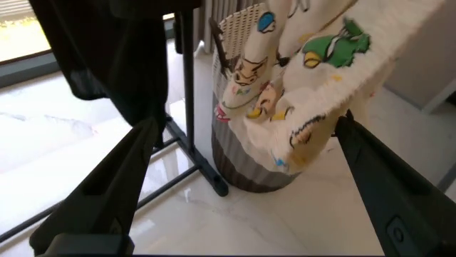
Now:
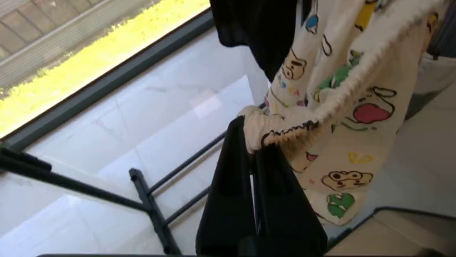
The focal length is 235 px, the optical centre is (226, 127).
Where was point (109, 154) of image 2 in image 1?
out of view
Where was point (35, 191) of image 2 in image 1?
out of view
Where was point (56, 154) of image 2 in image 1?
out of view
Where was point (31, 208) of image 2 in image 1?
out of view
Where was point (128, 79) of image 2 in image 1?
out of view
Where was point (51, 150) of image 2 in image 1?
out of view
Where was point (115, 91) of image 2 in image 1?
out of view
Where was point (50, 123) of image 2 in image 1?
out of view
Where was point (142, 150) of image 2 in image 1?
out of view
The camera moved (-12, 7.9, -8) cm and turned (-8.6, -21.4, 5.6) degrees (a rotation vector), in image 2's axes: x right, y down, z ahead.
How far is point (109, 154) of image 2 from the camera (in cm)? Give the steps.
Same point in image 1: out of view, so can't triangulate
Estimated depth ≈ 81.6 cm
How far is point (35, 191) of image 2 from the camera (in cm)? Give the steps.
Same point in image 1: out of view, so can't triangulate
Estimated depth ≈ 80.9 cm
